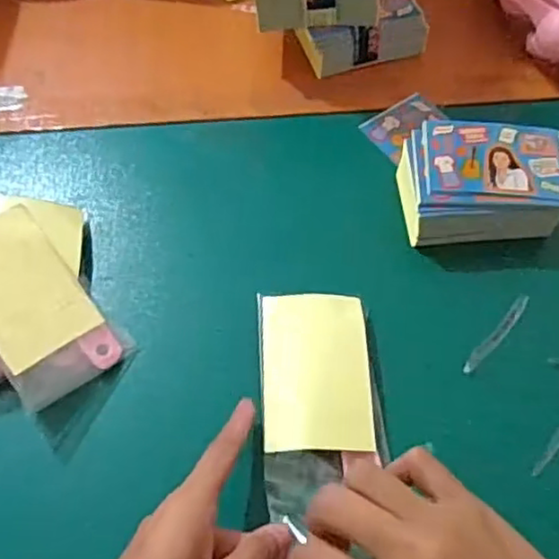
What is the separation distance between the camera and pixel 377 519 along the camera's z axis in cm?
27.5

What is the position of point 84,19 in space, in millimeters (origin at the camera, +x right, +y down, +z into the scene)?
(-164, -219, 527)

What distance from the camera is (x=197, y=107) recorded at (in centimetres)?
49.6

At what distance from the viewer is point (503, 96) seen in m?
0.49

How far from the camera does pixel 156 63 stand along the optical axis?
0.52m

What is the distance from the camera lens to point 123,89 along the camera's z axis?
19.87 inches

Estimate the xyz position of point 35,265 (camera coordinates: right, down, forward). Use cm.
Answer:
(-14.6, -0.9, 39.1)

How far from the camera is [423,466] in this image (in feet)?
0.98

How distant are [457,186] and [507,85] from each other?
0.482 feet

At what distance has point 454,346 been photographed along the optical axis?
1.321ft

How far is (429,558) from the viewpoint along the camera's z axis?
25.9cm

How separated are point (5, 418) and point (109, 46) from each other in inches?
11.98

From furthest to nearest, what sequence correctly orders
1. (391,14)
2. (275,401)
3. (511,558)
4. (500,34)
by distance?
(500,34) → (391,14) → (275,401) → (511,558)

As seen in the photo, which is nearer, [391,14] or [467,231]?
[467,231]

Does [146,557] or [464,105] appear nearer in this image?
[146,557]

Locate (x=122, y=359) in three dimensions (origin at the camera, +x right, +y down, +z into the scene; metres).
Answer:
(-0.094, 0.047, 0.401)

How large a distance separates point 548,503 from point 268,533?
0.491 ft

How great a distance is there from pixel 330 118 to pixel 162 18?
180mm

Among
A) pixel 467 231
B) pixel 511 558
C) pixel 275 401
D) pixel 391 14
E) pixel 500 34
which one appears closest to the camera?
pixel 511 558

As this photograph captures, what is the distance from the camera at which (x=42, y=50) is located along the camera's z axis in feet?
1.70

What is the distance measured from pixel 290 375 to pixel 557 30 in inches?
12.73

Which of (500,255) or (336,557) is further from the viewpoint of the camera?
(500,255)

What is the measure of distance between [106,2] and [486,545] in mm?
492
